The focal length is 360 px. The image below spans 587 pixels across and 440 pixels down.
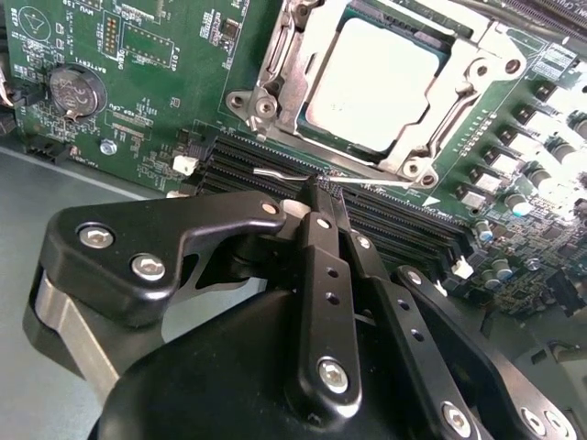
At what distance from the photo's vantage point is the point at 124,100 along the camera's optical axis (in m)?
0.160

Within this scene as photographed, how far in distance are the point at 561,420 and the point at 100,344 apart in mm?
103

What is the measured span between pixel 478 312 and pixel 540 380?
4.3cm

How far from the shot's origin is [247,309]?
8.2cm

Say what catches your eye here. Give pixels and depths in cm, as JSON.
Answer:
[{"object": "cpu", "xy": [371, 82], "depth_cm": 13.8}]

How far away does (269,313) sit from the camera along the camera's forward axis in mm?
83

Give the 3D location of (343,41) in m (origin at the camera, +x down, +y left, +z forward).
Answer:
(-0.063, -0.018, 0.130)

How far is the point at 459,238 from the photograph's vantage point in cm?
18.4

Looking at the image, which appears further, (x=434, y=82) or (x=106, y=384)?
(x=434, y=82)

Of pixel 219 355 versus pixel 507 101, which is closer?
pixel 219 355

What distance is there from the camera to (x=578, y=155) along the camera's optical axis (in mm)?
149

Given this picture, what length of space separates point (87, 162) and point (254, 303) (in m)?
0.144

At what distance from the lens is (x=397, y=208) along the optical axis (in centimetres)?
17.9

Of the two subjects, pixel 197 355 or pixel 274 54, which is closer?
pixel 197 355

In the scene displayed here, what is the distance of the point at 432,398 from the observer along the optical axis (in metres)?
0.069

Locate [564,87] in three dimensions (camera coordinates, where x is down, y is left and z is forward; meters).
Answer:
(-0.051, -0.106, 0.140)

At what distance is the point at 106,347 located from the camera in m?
0.066

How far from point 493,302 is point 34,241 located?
0.231 meters
